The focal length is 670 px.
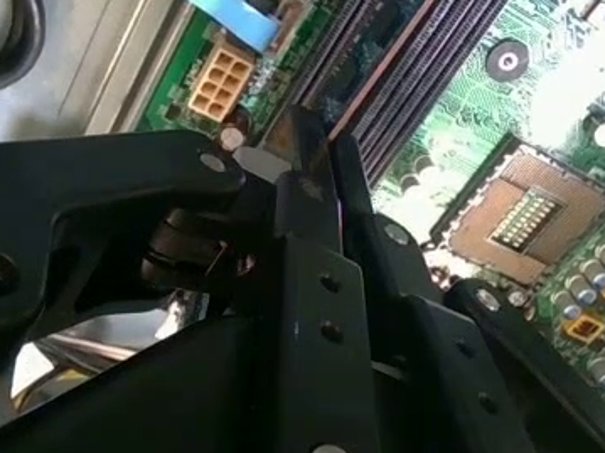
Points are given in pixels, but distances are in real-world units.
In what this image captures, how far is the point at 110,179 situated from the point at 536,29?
0.130 metres

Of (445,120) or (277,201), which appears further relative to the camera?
(445,120)

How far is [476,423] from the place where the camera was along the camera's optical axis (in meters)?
0.079

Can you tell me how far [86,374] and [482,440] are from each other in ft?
0.604

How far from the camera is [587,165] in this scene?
0.202 metres

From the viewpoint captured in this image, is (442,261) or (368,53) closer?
(368,53)

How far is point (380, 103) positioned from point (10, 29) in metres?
0.104

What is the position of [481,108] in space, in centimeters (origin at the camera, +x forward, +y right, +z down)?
(18.8, 5.1, -3.4)

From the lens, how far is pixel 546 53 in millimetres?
180

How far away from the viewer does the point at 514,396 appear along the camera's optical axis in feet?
0.339

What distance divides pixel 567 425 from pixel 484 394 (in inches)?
0.78

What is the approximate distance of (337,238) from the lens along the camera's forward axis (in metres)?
0.114

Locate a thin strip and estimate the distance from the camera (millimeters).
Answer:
[391,51], 167 millimeters

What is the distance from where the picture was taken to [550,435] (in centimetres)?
9.8

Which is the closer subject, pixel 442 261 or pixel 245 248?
pixel 245 248

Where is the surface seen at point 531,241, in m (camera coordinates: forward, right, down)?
(0.215, 0.073, 0.005)

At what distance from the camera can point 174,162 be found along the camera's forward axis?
4.18 inches

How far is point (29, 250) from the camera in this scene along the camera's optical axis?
7.4 cm
